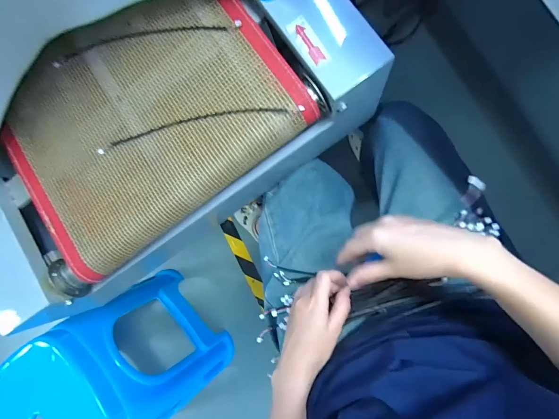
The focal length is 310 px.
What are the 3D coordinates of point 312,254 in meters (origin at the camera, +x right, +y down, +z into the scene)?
(0.050, 0.068, 0.473)

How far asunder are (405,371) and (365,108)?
389 millimetres

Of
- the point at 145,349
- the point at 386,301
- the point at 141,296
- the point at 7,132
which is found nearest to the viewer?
the point at 386,301

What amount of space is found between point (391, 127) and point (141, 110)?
37.1 cm

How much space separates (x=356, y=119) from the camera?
53.8 centimetres

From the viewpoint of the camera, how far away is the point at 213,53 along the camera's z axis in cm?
42.1

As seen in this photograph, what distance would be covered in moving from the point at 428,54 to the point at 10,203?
1.05 meters

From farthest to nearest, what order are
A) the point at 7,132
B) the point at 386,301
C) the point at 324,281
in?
the point at 7,132
the point at 386,301
the point at 324,281

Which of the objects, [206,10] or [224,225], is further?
[224,225]

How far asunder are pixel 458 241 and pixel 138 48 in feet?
1.54

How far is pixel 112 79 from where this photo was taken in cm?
44.5

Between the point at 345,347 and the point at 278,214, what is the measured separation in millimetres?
232

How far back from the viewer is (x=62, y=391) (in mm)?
614

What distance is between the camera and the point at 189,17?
430 mm

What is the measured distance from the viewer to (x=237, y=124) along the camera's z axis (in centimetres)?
40.7

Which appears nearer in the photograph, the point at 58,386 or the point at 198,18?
the point at 198,18

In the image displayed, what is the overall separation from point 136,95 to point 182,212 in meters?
0.18

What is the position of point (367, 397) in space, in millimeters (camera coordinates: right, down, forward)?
(91, 195, 325)

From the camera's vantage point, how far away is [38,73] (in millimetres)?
459

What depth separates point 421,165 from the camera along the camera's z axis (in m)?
0.45

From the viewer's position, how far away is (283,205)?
53.2 centimetres

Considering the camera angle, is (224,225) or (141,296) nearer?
(141,296)

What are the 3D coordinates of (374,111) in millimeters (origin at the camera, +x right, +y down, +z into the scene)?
(159, -163, 522)
